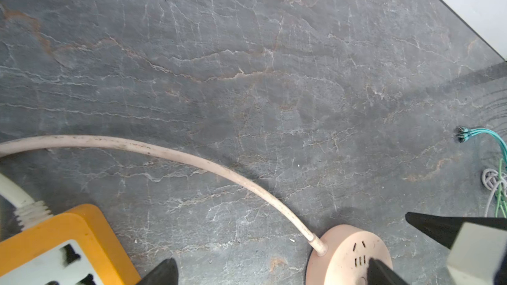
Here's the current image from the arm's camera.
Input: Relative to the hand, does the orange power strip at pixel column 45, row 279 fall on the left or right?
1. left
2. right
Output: 1
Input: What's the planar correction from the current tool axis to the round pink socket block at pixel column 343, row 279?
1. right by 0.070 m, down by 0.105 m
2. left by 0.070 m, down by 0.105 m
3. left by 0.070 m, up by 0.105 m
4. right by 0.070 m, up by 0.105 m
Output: 1
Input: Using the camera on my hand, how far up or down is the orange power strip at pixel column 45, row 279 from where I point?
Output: down by 0.017 m
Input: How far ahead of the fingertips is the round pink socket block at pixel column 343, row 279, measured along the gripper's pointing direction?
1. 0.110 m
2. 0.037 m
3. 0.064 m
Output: 3
